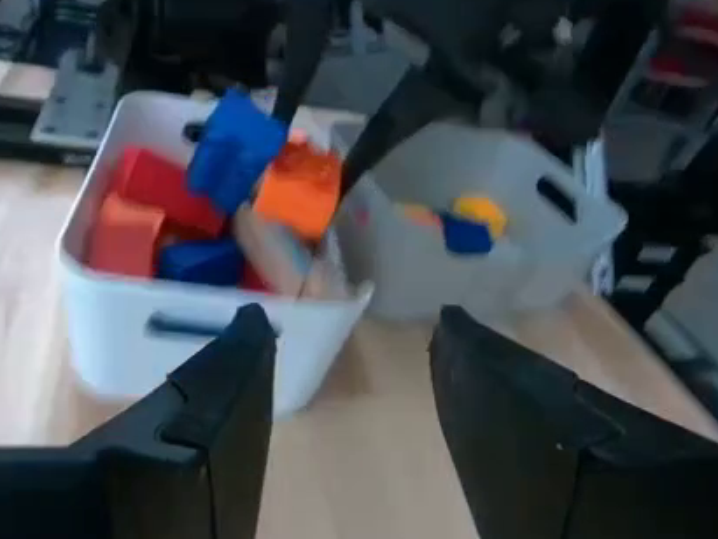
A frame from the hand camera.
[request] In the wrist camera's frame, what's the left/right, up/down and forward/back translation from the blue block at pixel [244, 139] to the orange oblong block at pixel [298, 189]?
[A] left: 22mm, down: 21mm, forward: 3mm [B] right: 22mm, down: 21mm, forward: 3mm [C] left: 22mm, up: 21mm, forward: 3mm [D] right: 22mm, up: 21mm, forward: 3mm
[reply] [B] right: 22mm, down: 21mm, forward: 3mm
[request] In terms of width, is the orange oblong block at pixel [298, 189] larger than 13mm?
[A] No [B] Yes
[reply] [B] Yes
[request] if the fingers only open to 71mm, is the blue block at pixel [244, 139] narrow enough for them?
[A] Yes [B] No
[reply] [A] Yes
